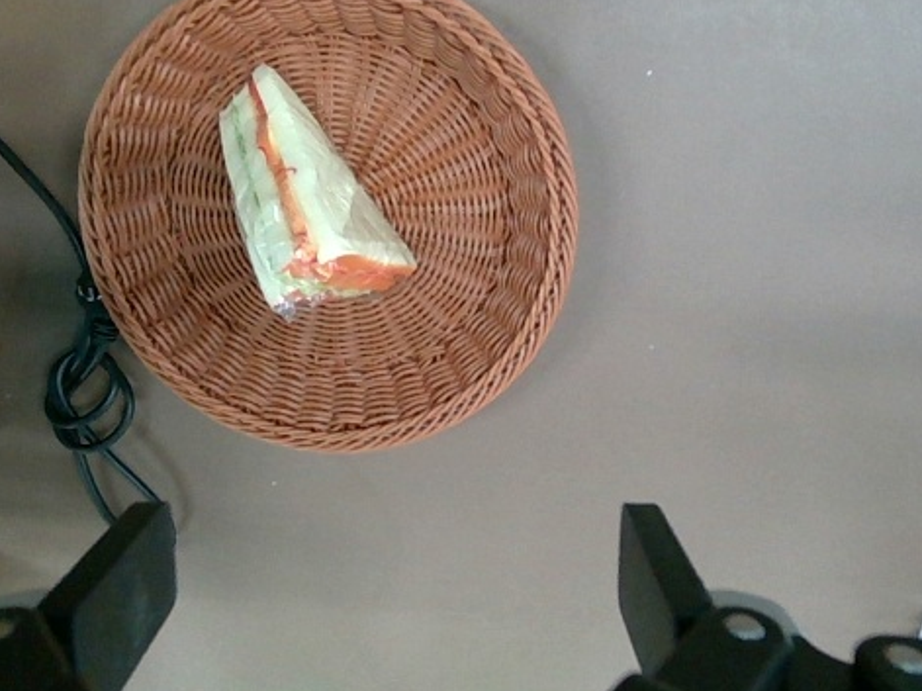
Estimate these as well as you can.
Operator: Seen from the wrist camera, if a straight sideways move brings the gripper against the sandwich, which side of the sandwich, right or left, gets touched?
Robot: Right.
Operator: From the camera's view, which way, right or left, would the gripper need to slide to meet the sandwich?
Robot: Left.
